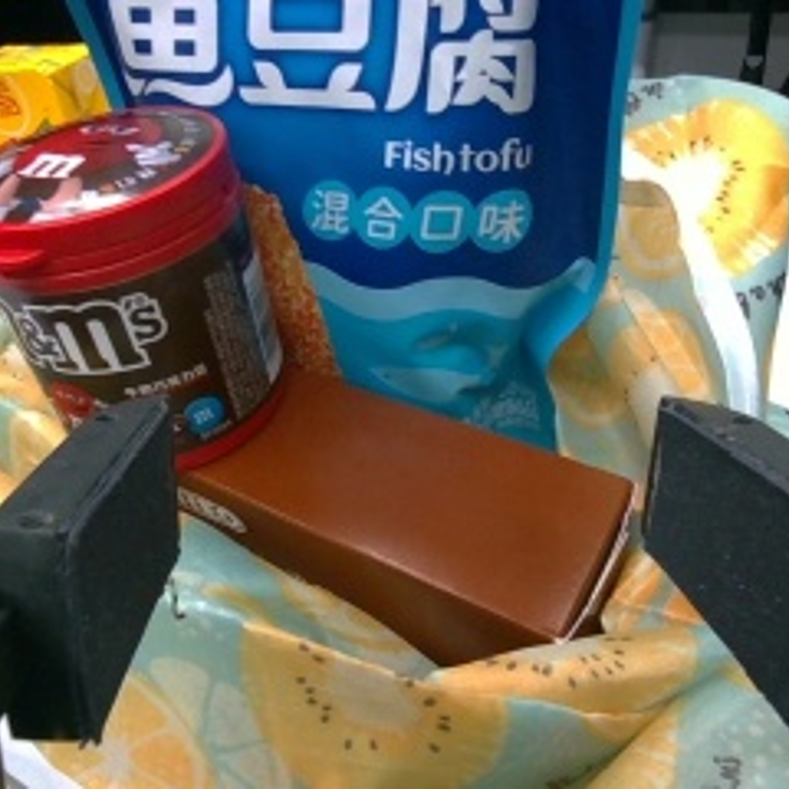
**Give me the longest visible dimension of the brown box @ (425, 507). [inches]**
approx. 3.7 in

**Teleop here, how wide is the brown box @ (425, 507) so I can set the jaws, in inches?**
approx. 2.1 in

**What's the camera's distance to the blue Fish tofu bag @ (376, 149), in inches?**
approx. 6.9 in

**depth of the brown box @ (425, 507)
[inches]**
approx. 6.6 in

